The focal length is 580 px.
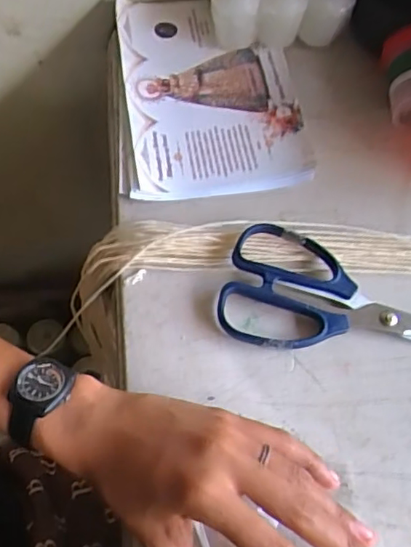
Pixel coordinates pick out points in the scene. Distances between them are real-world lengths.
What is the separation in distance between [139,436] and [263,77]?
1.142 feet

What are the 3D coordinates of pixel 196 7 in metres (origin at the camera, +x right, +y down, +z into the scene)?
(-0.010, -0.244, 0.559)

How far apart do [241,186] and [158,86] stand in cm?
12.4

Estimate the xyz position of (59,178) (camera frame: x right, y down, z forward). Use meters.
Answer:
(-0.193, -0.125, 0.760)

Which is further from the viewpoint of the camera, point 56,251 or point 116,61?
point 56,251

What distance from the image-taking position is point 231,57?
52.7 cm

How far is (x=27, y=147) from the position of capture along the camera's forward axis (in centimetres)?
70.7

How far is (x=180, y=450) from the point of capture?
0.275 metres

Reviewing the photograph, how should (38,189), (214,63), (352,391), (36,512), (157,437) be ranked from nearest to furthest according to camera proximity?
(157,437)
(352,391)
(36,512)
(214,63)
(38,189)

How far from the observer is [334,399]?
0.370 meters

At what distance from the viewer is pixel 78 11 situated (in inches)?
22.06

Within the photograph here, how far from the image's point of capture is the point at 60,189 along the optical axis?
0.774m

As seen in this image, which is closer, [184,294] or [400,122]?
[184,294]

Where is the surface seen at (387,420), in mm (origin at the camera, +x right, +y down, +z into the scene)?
(113, 93, 364)

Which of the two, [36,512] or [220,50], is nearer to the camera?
[36,512]

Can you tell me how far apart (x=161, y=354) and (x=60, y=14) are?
1.189ft

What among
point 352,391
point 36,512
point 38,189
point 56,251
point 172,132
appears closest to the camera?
point 352,391

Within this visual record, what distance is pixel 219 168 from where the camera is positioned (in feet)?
1.501

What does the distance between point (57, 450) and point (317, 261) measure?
221mm

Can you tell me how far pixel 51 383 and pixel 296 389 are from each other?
15.6 cm

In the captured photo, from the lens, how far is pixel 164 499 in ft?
0.890

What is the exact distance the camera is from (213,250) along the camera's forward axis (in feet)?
1.353

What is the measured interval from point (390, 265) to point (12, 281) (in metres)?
0.617
